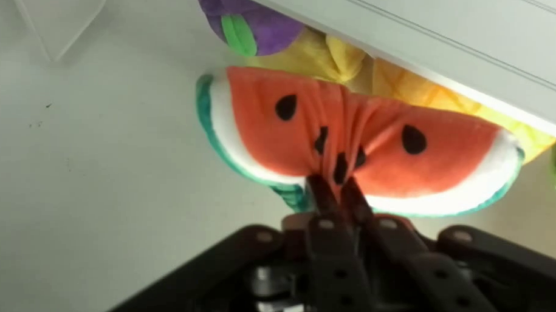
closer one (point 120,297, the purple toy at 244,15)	the purple toy at 244,15
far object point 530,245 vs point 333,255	point 530,245
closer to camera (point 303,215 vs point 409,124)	point 303,215
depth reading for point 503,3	22.0 centimeters
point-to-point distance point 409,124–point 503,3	10.0 centimeters
